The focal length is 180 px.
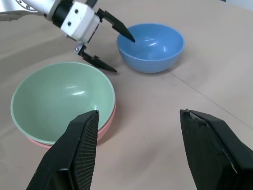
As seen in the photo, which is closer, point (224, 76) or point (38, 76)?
point (38, 76)

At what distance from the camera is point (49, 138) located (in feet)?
0.788

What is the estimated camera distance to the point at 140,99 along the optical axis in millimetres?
324

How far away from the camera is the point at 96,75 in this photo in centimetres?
26.4

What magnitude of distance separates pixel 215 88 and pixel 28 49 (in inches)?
16.88

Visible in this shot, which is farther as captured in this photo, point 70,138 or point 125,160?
point 125,160

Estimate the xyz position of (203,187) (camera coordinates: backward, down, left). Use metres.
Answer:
(-0.073, 0.039, -0.032)

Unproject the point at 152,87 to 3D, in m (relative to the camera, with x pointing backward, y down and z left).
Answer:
(-0.344, -0.015, -0.050)

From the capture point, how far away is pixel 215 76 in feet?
1.201

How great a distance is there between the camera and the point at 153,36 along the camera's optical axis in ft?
1.305

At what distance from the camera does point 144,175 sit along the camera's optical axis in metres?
0.240

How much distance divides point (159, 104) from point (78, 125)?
0.255 meters

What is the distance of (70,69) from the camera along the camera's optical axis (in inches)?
10.44

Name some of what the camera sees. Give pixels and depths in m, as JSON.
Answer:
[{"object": "pink bowl", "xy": [107, 126], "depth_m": 0.222}]

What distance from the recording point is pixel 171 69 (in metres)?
0.373

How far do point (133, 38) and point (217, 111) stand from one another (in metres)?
0.209

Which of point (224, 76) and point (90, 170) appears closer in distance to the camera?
point (90, 170)

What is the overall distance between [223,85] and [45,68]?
327mm
